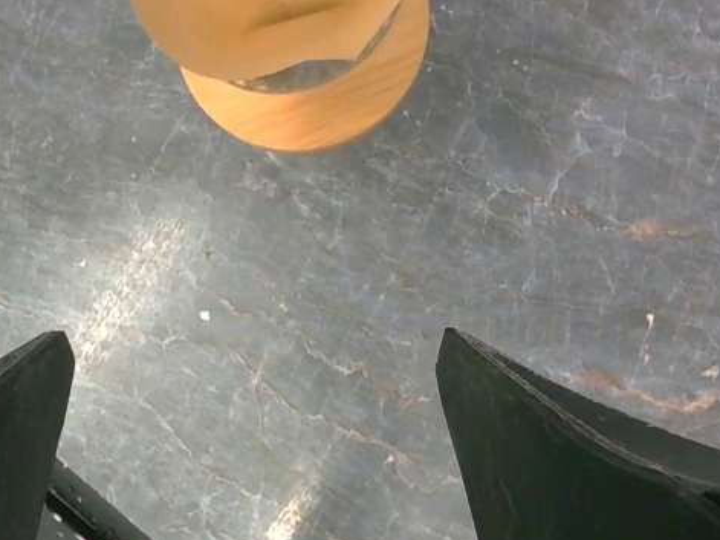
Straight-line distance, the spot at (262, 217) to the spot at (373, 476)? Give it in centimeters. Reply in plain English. The spot at (262, 217) and the spot at (373, 476) sit about 19.0 centimeters from each other.
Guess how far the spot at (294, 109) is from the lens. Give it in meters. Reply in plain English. The range from the camera to the spot at (294, 109) is 0.306 meters.
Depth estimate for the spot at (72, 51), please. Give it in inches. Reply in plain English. The spot at (72, 51) lies at roughly 18.0 inches from the camera.
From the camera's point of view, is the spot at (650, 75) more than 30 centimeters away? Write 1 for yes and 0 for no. 1
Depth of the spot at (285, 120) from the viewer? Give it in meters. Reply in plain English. Measured from the camera, the spot at (285, 120) is 0.306 meters away.
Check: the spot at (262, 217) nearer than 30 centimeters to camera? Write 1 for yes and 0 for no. 0
